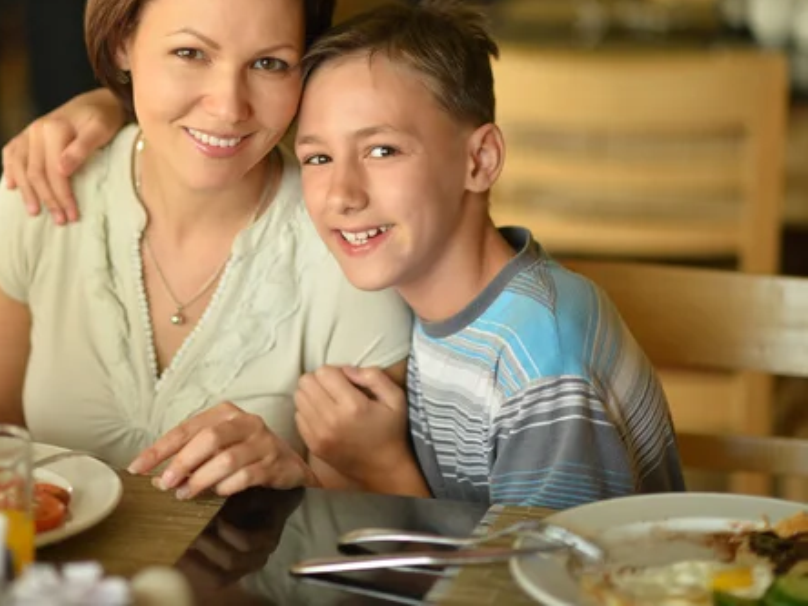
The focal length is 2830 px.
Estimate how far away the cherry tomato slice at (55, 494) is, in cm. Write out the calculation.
Opposite edges: (33, 491), (70, 495)
Physical size across the view ≈ 2.4 cm
Size in the image = √((70 - 33)² + (495 - 491)²) = 37 px
Depth = focal length · physical size / size in the image = 2830 · 2.4 / 37 = 183.6 cm
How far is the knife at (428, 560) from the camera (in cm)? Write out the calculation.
Opposite edges: (290, 569), (565, 549)
Physical size across the view ≈ 16.7 cm
Size in the image = √((565 - 290)² + (569 - 549)²) = 276 px
Depth = focal length · physical size / size in the image = 2830 · 16.7 / 276 = 171.2 cm
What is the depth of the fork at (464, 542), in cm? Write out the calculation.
Opposite edges: (338, 539), (602, 549)
Physical size across the view ≈ 16.3 cm
Size in the image = √((602 - 338)² + (549 - 539)²) = 264 px
Depth = focal length · physical size / size in the image = 2830 · 16.3 / 264 = 174.7 cm
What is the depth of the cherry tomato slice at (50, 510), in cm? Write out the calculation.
Opposite edges: (42, 491), (42, 533)
Physical size across the view ≈ 2.6 cm
Size in the image = 533 - 491 = 42 px
Depth = focal length · physical size / size in the image = 2830 · 2.6 / 42 = 175.2 cm
